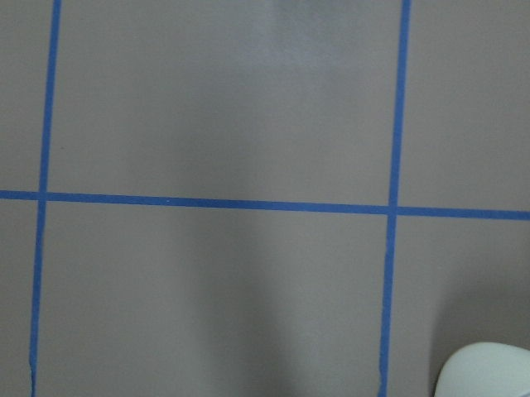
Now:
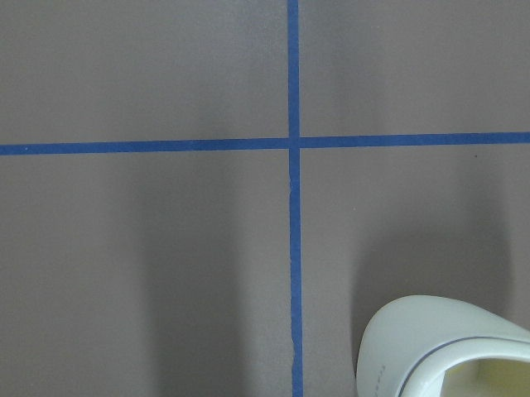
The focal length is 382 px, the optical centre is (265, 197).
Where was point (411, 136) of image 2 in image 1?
[489, 212]
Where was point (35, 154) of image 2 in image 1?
[176, 204]
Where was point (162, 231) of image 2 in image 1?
[278, 275]
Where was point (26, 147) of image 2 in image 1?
[169, 198]
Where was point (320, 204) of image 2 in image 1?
[410, 262]
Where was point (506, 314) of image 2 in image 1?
out of view
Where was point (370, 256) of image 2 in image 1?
[449, 308]
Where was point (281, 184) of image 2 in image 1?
[379, 244]
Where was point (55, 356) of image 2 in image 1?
[180, 371]
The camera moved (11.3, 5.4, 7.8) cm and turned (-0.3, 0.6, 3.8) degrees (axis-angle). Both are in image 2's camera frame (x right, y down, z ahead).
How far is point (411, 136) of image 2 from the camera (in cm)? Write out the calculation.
In image 1: (489, 212)
Lens distortion: small
Without the rotation = (489, 212) rotated by (0.3, -0.6, -3.8) degrees = (484, 195)
Shift in x = 484 - 411 = 73 px
Pixels from centre = 484 - 265 = 219 px
Depth = (focal length * move right - pixels from centre * move ahead) / shift = (382 * 11.3 - 219 * 7.8) / 73 = (4316.6 - 1708.2) / 73 = 2608.4 / 73 = 35.7 cm
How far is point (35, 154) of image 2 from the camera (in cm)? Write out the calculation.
In image 1: (176, 204)
Lens distortion: small
Without the rotation = (176, 204) rotated by (0.3, -0.6, -3.8) degrees = (172, 208)
Shift in x = 172 - 35 = 137 px
Pixels from centre = 172 - 265 = -93 px
Depth = (focal length * move right - pixels from centre * move ahead) / shift = (382 * 11.3 - (-93) * 7.8) / 137 = (4316.6 - (-725.4)) / 137 = 5042 / 137 = 36.8 cm
